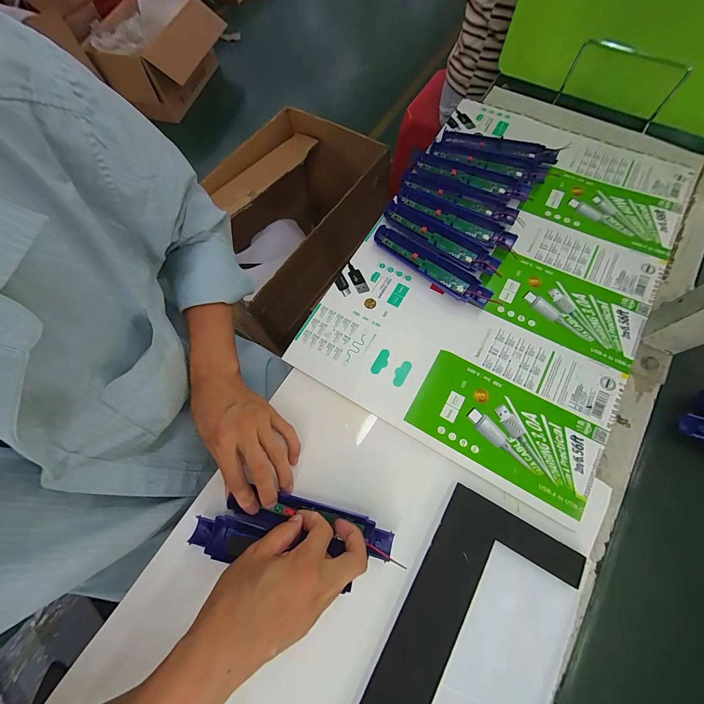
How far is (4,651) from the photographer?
2.601 ft

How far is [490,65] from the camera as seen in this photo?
71.3cm

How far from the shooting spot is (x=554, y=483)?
1.069 feet

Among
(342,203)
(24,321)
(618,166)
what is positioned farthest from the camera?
(342,203)

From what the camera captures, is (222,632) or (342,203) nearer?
(222,632)

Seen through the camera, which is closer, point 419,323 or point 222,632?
point 222,632

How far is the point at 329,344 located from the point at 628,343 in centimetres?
36.7

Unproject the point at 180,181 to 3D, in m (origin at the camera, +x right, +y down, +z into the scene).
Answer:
(-0.156, -0.156, 0.278)

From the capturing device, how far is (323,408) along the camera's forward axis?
366 millimetres

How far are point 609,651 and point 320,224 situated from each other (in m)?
0.89

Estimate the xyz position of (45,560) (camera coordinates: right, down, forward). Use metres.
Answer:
(-0.210, 0.142, 0.208)

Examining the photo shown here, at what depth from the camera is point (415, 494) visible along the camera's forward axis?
1.087 feet

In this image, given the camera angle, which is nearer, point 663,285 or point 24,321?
point 24,321

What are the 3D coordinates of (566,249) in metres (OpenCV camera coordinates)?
(0.301, -0.143, 0.425)

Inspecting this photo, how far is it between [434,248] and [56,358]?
15.78 inches

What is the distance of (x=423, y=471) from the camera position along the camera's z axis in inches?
13.35

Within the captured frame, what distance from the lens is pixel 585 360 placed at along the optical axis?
0.37 m

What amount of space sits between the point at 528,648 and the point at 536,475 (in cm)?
15.2

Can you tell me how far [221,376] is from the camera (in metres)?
0.35

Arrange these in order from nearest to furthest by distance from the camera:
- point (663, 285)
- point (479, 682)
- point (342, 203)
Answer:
1. point (479, 682)
2. point (663, 285)
3. point (342, 203)

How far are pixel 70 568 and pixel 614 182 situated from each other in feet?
2.55

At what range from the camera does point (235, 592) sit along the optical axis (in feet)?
0.72

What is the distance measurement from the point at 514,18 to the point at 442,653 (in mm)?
824
